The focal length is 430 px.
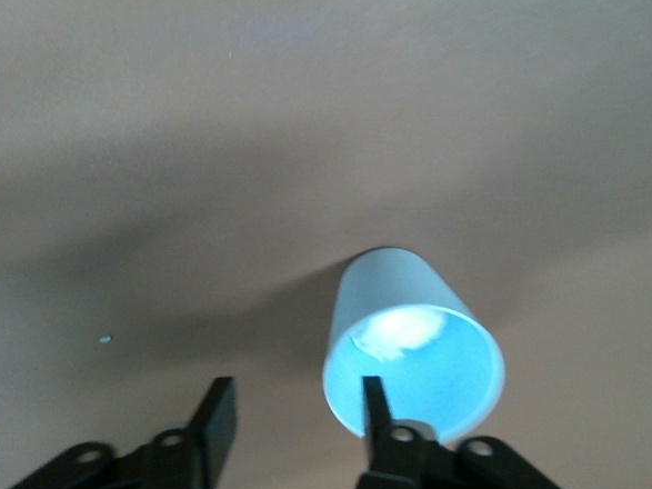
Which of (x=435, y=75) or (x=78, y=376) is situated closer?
(x=435, y=75)

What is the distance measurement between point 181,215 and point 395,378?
14.8 centimetres

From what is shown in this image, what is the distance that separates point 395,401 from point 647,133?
19.2 centimetres

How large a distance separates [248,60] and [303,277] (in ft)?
0.402

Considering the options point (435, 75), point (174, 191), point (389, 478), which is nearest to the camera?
point (389, 478)

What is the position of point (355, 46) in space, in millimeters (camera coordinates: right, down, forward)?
(15, -97, 207)

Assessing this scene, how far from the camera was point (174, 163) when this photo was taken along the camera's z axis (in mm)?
230

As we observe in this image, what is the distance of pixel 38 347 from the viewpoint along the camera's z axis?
0.277 metres

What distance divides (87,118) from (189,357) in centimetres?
15.4

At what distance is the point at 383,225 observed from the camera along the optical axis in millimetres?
245

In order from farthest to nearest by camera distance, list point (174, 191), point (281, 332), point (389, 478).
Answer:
point (281, 332) → point (174, 191) → point (389, 478)

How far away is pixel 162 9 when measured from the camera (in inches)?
7.87

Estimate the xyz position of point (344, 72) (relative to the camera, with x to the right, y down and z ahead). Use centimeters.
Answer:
(0.9, -8.5, 21.2)

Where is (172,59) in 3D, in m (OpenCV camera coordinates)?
(-0.075, -0.091, 0.209)

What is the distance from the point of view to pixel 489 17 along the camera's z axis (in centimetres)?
20.2

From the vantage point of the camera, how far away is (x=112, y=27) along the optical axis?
20.3 centimetres

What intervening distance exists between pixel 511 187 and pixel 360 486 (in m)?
0.193

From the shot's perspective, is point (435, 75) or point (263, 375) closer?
point (435, 75)

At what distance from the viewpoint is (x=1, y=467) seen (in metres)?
0.319

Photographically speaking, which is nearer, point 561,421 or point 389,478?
point 389,478

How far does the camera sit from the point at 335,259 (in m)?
0.253

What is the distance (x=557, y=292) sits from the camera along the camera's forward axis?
0.262 meters

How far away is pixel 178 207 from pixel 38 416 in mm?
194
